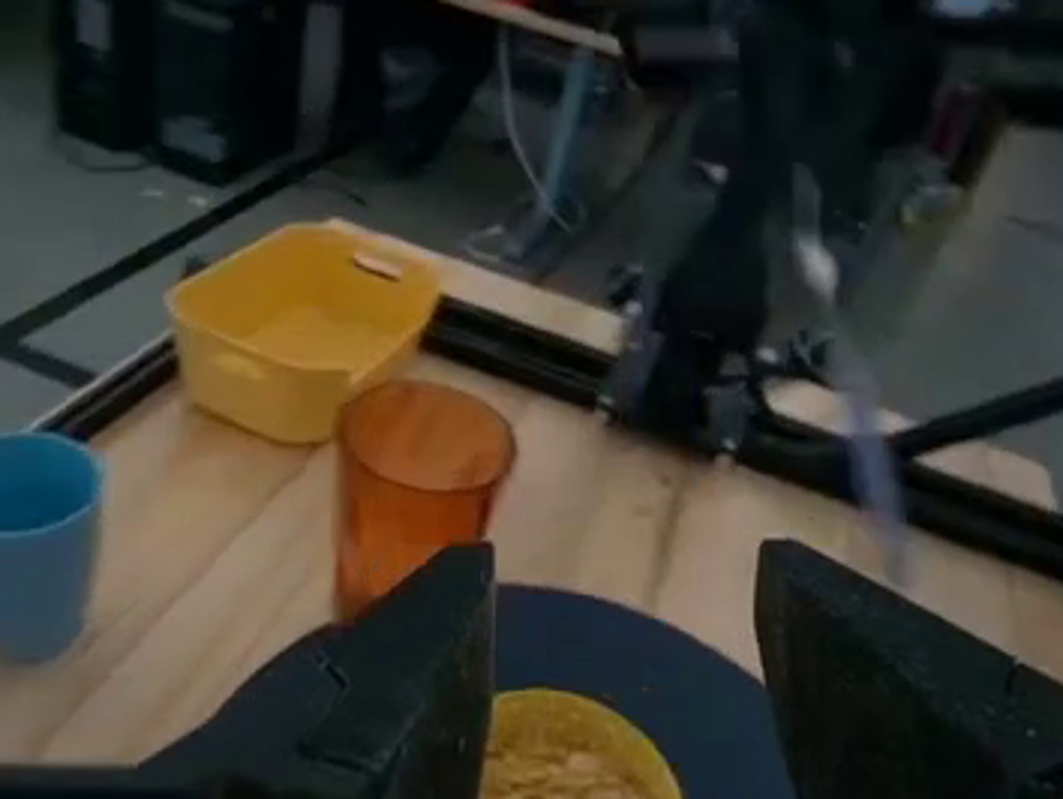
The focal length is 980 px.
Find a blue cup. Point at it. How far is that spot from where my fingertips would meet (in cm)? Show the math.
Where the fingertips would meet: pixel (643, 593), depth ≈ 11.0 cm
Blue cup: pixel (10, 488), depth ≈ 49.8 cm
Forward = object depth − fingertip depth = 49.8 − 11.0 = 38.8 cm
Right of the fingertips ≈ -28.9 cm
Down from the fingertips ≈ 1.4 cm
Distance = √(forward² + right² + down²) = √(38.8² + (-28.9)² + 1.4²) = 48.4 cm
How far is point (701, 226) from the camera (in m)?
0.757
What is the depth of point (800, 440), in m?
0.852
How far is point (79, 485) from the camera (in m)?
0.499
